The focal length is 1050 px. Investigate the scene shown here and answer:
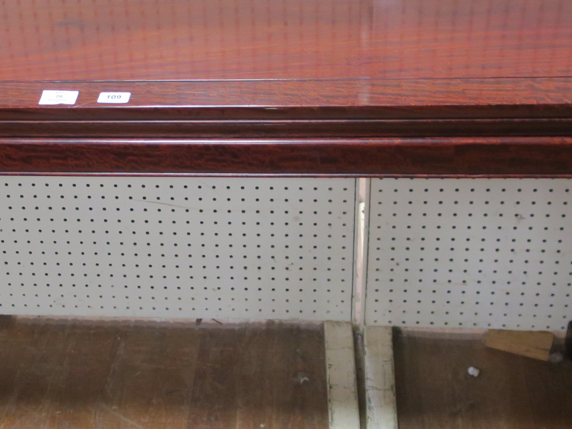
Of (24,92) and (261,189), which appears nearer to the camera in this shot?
(24,92)

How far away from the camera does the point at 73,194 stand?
7.19ft

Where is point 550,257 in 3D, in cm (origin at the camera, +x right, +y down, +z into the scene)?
(54, 9, 227)

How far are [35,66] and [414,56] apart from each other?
56cm

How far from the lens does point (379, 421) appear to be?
2.17m

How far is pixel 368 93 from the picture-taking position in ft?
4.78

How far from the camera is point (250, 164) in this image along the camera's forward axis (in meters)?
1.49

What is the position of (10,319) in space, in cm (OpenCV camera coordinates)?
(-66, 25, 246)

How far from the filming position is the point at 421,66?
1527mm

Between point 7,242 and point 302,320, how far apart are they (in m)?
0.69

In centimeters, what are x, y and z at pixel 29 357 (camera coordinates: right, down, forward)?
(-58, 33, 235)

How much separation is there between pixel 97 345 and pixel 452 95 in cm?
123

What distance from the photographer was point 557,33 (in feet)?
5.27

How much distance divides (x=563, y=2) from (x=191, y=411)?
110cm

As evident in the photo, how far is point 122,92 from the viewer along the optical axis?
4.79 feet

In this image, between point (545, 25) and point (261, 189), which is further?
point (261, 189)

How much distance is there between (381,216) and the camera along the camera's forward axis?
2213 mm

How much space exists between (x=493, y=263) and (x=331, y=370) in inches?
15.9

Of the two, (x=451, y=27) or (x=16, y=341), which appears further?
(x=16, y=341)

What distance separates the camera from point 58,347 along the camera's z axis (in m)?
2.38

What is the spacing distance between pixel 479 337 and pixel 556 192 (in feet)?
1.38
